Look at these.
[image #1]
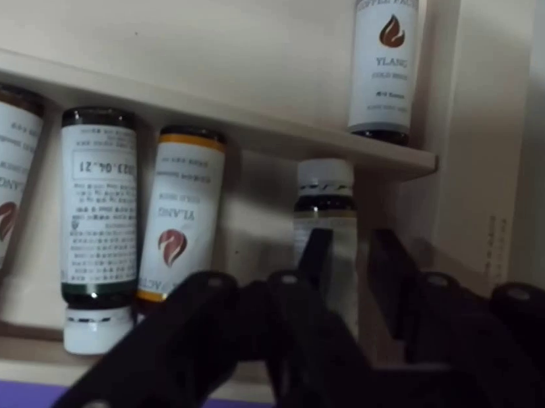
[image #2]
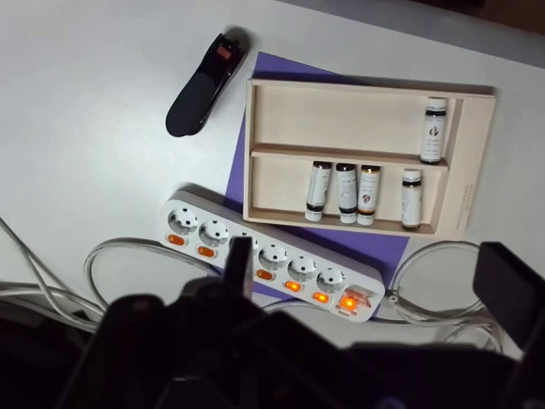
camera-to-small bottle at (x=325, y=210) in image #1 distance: 17.5 cm
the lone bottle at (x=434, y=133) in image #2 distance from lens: 48.8 cm
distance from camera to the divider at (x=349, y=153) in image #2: 52.5 cm
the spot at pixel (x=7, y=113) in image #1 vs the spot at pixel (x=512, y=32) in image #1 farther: the spot at pixel (x=512, y=32) in image #1
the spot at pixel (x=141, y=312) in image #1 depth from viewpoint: 16.0 cm
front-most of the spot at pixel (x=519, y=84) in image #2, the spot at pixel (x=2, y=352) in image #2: the spot at pixel (x=519, y=84) in image #2
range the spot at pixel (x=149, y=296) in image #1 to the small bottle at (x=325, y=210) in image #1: 6.8 cm
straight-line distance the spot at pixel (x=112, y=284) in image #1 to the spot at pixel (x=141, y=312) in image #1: 1.4 cm
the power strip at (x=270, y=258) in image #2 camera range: 56.5 cm
